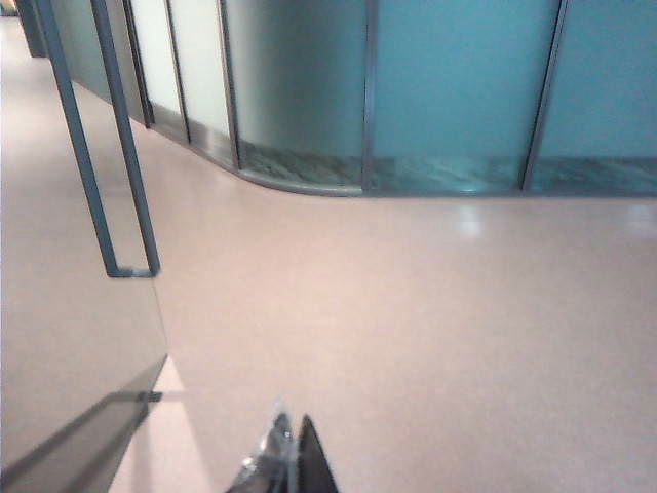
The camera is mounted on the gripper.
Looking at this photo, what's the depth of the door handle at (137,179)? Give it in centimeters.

Approximately 111.8 centimeters

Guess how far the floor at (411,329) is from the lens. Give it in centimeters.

Approximately 159.1 centimeters

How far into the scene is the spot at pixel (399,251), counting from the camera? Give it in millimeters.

Approximately 2074 millimeters

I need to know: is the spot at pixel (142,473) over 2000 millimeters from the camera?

Nope

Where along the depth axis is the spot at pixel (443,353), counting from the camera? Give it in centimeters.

Approximately 148.1 centimeters

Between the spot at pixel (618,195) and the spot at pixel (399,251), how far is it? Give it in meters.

Approximately 1.509 meters

